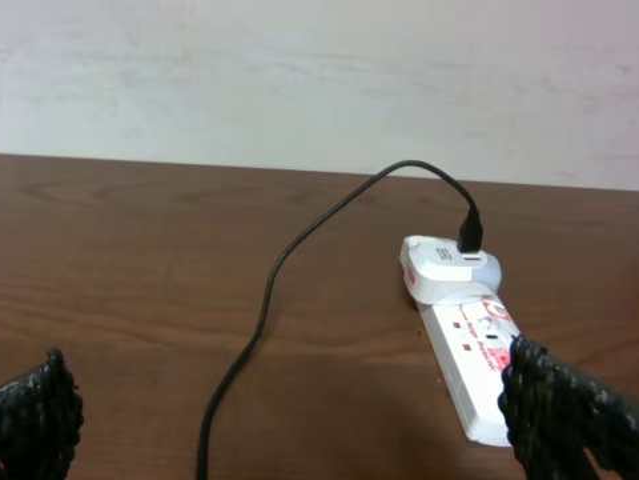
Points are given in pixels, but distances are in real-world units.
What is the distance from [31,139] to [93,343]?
0.409 metres

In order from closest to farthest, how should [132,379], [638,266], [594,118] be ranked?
[132,379] → [638,266] → [594,118]

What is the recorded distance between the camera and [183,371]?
0.296 metres

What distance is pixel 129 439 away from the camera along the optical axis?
250mm

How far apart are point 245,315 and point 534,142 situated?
1.566ft

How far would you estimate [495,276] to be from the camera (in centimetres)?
35.4

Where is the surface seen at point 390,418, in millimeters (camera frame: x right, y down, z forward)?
(45, 115, 285)

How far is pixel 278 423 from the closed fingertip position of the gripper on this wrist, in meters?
0.196

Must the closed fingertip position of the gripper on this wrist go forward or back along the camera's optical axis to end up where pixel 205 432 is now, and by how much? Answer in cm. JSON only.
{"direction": "forward", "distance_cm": 16.3}

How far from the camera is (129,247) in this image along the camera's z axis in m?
0.419

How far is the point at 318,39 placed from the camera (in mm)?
526

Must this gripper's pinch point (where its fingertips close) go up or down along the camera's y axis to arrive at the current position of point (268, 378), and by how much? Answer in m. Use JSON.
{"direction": "down", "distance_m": 0.062}

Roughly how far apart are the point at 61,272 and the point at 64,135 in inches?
11.21

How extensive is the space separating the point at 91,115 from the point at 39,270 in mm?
270

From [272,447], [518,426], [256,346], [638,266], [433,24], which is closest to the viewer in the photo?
[518,426]

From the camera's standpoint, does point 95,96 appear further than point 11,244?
Yes

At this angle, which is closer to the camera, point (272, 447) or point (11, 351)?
point (272, 447)

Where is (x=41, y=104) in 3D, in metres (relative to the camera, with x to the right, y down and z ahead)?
(-0.372, -0.181, 0.543)

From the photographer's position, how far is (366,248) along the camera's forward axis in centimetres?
45.6

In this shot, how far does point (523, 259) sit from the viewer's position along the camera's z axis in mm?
467

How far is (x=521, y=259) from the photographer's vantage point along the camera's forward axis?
466 millimetres

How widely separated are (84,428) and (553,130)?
63.1cm

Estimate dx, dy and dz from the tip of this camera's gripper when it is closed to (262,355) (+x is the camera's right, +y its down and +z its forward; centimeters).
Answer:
(-3.4, 5.1, 22.3)

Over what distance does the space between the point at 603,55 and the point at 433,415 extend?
0.512 m

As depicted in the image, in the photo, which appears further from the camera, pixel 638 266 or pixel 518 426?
pixel 638 266

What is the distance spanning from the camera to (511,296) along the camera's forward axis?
408 millimetres

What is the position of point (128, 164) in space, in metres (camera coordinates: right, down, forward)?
(-0.266, -0.105, 0.579)
